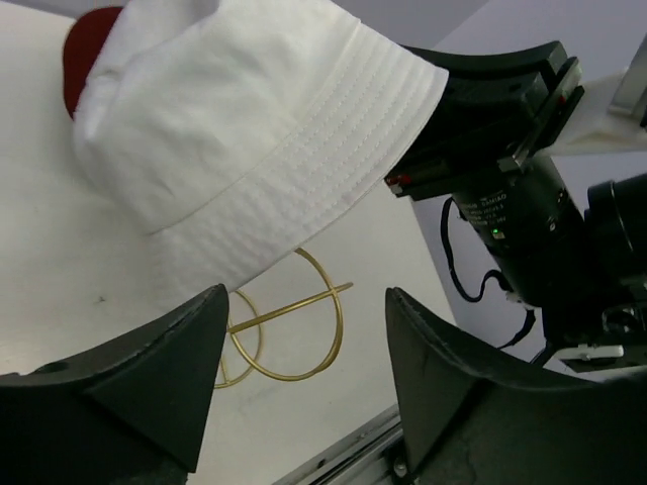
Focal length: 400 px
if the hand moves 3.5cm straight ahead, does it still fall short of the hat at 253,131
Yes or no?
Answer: yes
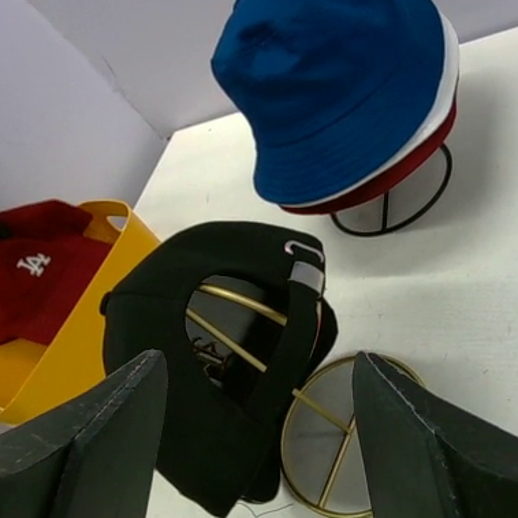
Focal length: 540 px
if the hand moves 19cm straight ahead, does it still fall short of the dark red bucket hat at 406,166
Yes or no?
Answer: yes
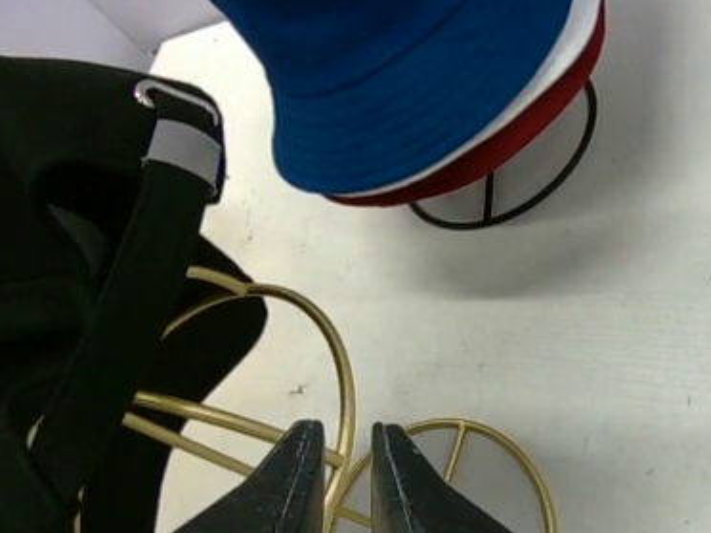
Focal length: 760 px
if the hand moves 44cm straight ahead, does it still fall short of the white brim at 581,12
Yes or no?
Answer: no
